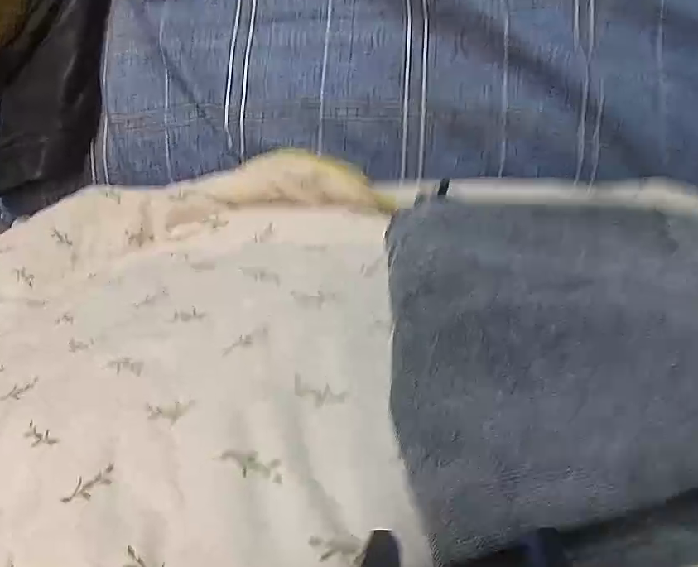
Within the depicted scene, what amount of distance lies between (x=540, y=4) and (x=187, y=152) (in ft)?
1.083

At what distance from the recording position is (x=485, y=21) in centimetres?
39.6

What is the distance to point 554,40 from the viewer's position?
0.390 metres

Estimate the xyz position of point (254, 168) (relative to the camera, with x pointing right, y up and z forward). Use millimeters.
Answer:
(-80, 97, 416)

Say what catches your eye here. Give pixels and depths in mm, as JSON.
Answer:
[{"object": "cream sheet", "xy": [123, 427], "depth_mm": 211}, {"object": "pants", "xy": [628, 386], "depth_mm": 135}, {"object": "blue striped cover", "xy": [496, 38], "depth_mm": 397}]

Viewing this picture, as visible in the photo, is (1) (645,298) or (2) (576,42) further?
(2) (576,42)

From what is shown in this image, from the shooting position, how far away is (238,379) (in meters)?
0.237

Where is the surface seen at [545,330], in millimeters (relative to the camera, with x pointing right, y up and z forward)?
(64, -14, 158)

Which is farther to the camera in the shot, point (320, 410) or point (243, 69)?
point (243, 69)

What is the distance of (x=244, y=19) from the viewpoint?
0.421 metres

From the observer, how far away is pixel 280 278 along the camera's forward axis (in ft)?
1.058

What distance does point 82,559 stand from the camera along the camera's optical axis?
6.04 inches

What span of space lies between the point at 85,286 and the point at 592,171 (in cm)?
41.6

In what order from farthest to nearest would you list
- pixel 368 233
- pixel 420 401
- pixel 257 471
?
pixel 368 233 → pixel 257 471 → pixel 420 401

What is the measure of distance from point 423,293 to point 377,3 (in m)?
0.339

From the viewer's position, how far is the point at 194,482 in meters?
0.182

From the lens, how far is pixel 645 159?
1.292 ft

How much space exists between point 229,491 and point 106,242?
292 millimetres
